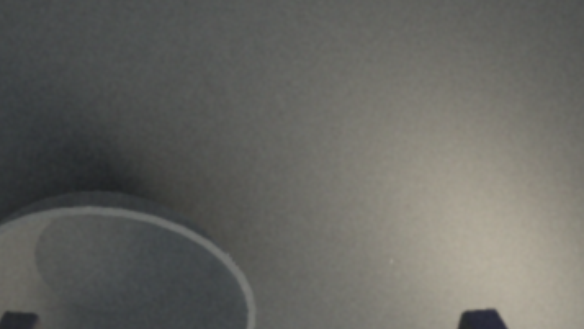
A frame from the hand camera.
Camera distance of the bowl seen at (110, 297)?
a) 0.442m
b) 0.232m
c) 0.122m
b) 0.232m
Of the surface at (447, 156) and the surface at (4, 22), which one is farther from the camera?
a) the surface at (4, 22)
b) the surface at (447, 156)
b) the surface at (447, 156)
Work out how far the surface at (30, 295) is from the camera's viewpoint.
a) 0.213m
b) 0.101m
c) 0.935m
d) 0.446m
a) 0.213m
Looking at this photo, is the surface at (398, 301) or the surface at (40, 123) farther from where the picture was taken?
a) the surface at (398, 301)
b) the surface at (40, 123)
a) the surface at (398, 301)
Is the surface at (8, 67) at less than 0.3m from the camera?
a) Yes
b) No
a) Yes
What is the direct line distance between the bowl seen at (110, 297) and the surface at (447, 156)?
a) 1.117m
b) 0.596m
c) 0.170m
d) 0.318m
c) 0.170m
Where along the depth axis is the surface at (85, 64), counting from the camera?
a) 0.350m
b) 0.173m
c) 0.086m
b) 0.173m
